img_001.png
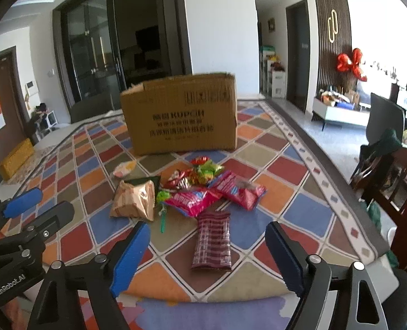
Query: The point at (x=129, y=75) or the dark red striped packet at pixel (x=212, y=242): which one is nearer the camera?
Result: the dark red striped packet at pixel (x=212, y=242)
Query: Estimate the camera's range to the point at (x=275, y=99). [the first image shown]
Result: 3.22 metres
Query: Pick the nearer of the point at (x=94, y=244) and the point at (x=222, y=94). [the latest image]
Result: the point at (x=94, y=244)
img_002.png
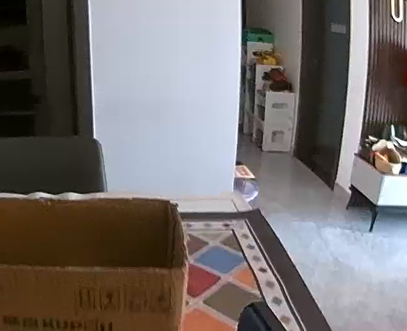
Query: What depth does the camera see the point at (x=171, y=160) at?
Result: 1.63 metres
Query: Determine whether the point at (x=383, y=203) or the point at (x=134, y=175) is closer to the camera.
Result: the point at (x=134, y=175)
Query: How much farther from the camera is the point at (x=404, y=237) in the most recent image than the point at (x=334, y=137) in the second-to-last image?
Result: 0.48 metres
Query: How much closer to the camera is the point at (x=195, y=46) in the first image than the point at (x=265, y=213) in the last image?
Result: 1.27 metres
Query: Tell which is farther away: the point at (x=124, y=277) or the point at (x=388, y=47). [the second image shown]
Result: the point at (x=388, y=47)
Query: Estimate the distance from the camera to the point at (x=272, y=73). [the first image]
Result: 3.01 metres
